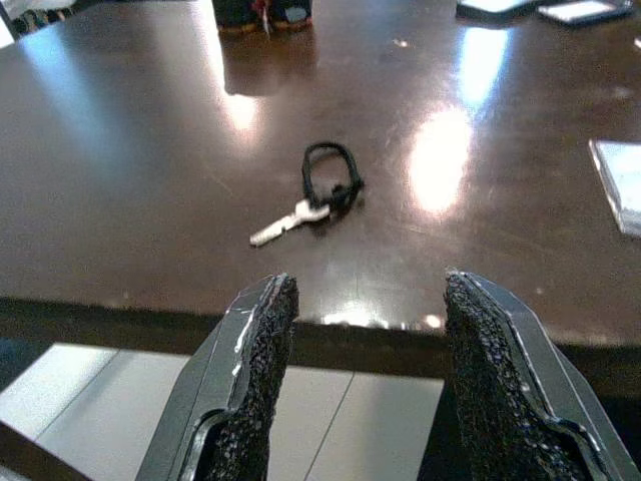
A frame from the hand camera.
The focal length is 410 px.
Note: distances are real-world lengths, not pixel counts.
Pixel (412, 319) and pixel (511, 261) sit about 2.7 inches from each other.
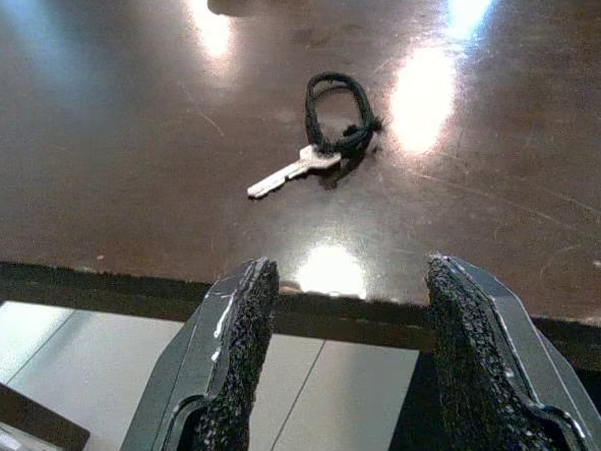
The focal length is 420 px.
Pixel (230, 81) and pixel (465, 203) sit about 6.8 inches from each other.
